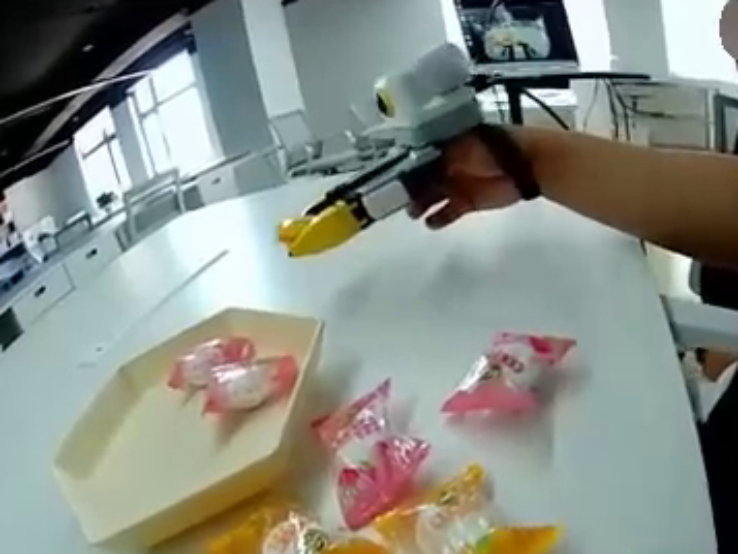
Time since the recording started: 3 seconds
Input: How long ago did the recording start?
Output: The recording started 3 seconds ago.
Input: i need the depth for point (251, 354)
Output: Around 0.309 m.
Input: What's the camera depth reading for the outstretched forearm @ (652, 195)?
Output: Around 0.275 m.
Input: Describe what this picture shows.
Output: A person's arm holds a gripper device with yellow tips over a white table, where pink and yellow wrapped packets lie in and around a pale angular tray.
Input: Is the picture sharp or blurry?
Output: The picture is rather soft and blurry, with little fine detail.
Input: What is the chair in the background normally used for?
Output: A chair is normally used for sitting on.
